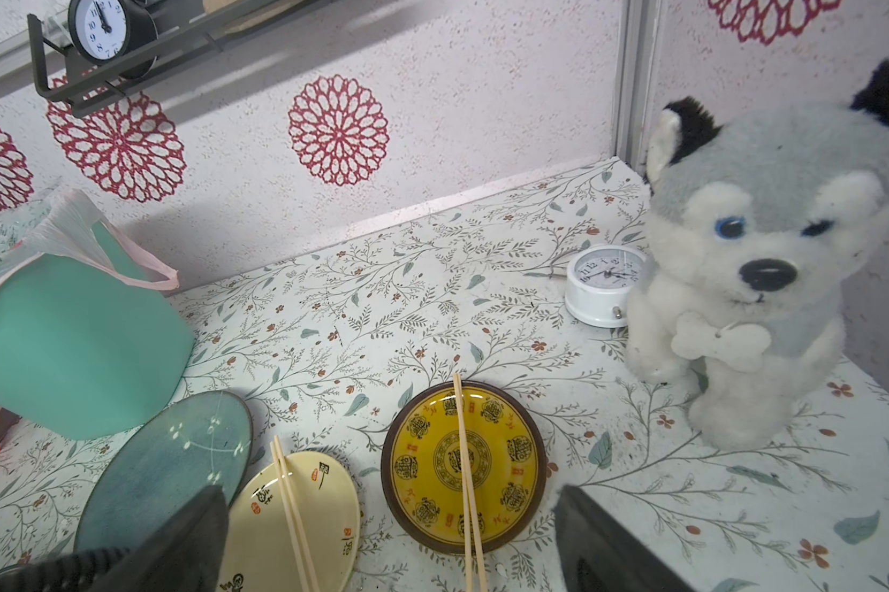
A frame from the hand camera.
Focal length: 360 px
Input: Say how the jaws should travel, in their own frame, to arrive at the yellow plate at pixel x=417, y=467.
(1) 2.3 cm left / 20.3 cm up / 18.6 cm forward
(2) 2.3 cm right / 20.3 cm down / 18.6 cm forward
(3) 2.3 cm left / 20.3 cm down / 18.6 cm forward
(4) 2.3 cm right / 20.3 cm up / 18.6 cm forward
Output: 2
